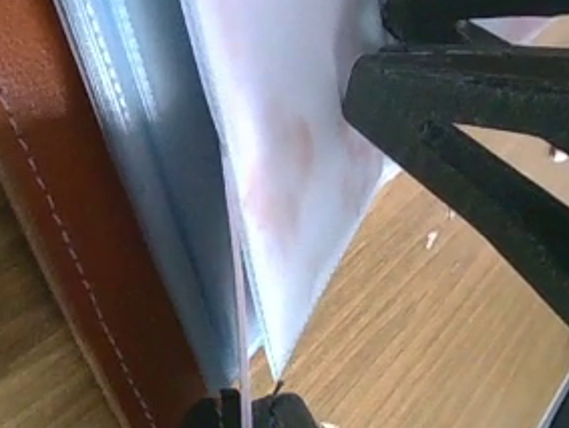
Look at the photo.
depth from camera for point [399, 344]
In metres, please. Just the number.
0.204

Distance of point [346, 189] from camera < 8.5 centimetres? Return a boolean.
false

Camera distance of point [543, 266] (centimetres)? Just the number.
14.0

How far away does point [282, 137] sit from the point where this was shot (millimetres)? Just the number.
121

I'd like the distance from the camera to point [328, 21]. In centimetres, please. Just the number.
13.2

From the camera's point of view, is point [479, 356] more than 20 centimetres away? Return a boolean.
true

